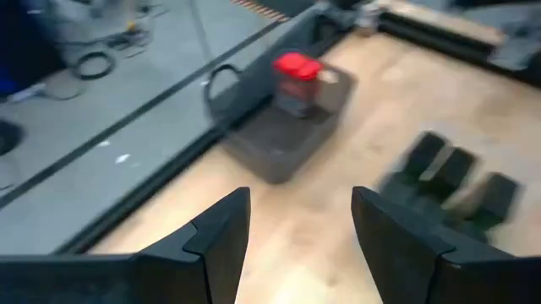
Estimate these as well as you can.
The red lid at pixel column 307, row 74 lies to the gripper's right.
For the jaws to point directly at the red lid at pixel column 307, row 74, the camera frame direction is up.
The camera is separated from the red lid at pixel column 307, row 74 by 16.0 inches.
